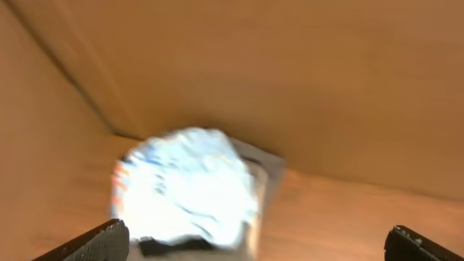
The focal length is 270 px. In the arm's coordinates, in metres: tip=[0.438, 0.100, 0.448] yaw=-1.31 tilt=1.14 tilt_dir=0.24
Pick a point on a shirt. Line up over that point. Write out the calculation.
Shirt: at (187, 192)
Where the gripper would land: below the image
Gap right in the image ≈ -0.107 m
Gap up in the image ≈ 0.188 m
Image right, in the arm's axes = (cos(yaw), sin(yaw)) = (cos(-1.31), sin(-1.31)) = (0.258, -0.966)
Image up, in the arm's axes = (-sin(yaw), cos(yaw)) = (0.966, 0.258)
Move = gap right · image right + gap up · image up = -0.107 · (0.258, -0.966) + 0.188 · (0.966, 0.258) = (0.154, 0.152) m
New position = tip + move = (0.438, 0.100) + (0.154, 0.152) = (0.592, 0.252) m
Distance to move = √(0.154² + 0.152²) = 0.216 m
Lined up already (within 0.02 m)? 0.216 ≥ 0.02, so no
